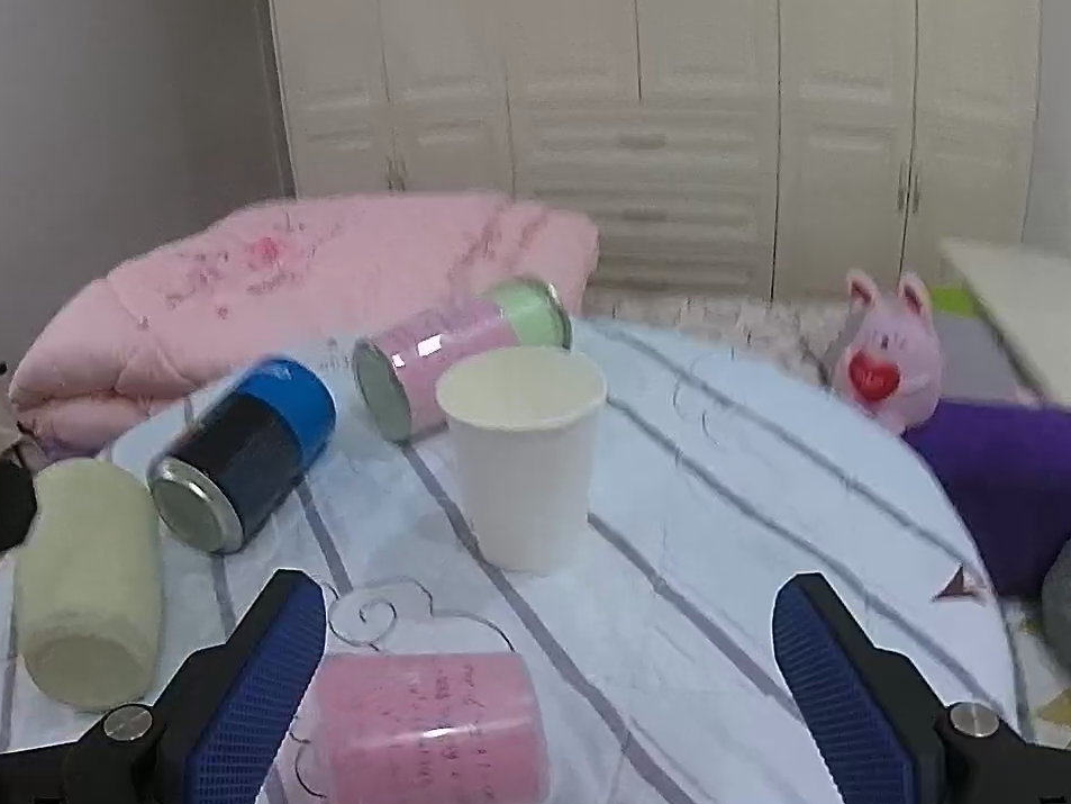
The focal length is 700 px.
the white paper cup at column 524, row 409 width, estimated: 0.058 meters
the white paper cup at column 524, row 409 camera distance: 0.294 meters
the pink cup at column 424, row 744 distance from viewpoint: 0.184 meters
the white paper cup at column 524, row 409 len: 0.101 meters
